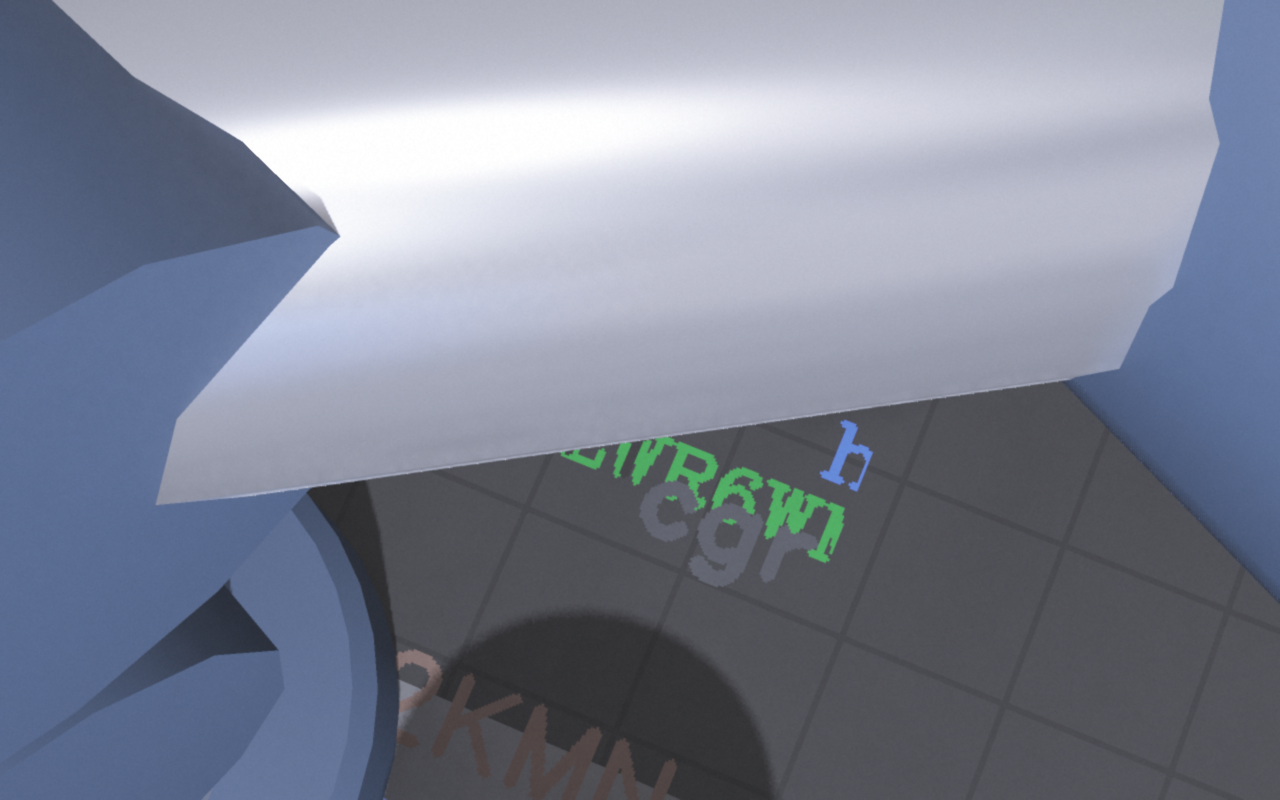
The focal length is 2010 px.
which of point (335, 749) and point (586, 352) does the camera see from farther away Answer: point (335, 749)
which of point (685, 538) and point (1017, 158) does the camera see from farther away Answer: point (685, 538)
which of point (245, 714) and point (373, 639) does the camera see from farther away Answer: point (373, 639)
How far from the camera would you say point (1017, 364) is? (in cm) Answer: 19.8
